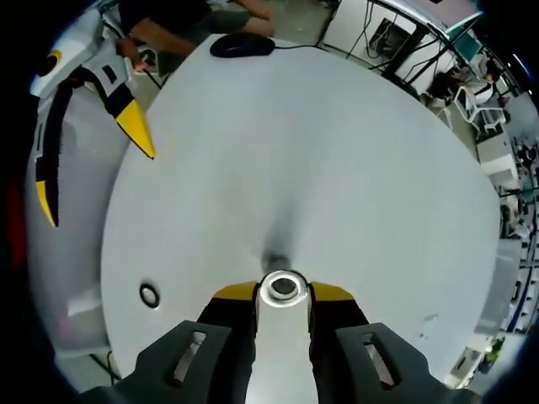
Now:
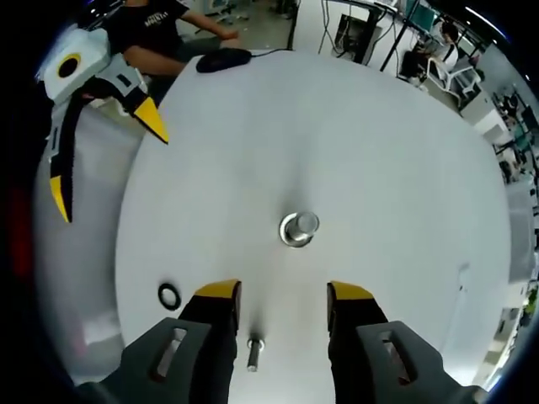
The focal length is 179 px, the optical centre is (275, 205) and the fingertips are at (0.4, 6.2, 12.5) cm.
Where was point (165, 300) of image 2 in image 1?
[145, 298]
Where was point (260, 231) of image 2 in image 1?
[244, 246]
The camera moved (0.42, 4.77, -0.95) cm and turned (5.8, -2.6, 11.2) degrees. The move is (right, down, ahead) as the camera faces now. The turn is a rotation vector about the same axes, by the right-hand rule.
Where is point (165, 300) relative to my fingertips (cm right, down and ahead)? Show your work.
In image 1: (145, 298)
Lens distortion: too large to triangulate
Depth ≈ 16.6 cm
Right of the camera ≈ -13.6 cm
Down from the camera ≈ 11.7 cm
Offset = (right, down, depth) - fingertips = (-13.6, 11.7, 16.6) - (0.4, 6.2, 12.5) = (-14.0, 5.5, 4.1) cm
Would the fingertips close on that exact spot? no
